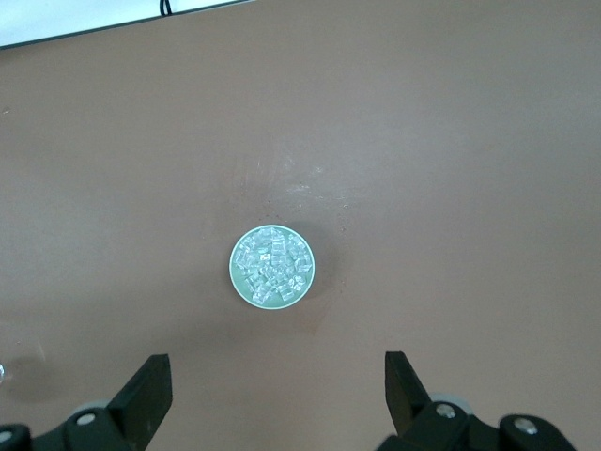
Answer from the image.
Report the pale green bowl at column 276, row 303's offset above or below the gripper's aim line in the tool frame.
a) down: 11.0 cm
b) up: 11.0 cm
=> a
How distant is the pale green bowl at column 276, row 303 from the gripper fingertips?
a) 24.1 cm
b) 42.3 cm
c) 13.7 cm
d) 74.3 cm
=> b
